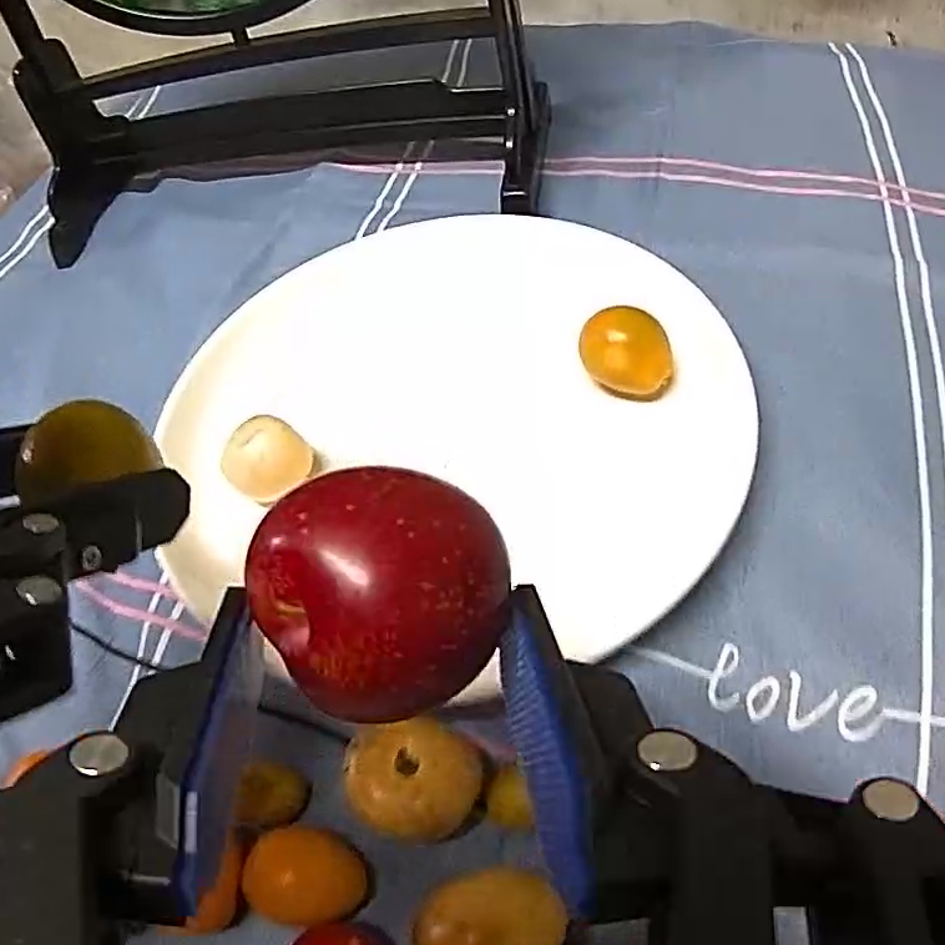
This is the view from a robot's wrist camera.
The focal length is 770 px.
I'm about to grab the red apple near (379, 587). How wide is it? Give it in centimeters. roughly 3.6 cm
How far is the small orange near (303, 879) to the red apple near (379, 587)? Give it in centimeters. roughly 16.5 cm
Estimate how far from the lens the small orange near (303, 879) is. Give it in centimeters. roughly 20.8 cm
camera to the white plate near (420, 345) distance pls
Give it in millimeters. roughly 373 mm
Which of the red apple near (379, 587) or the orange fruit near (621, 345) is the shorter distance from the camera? the red apple
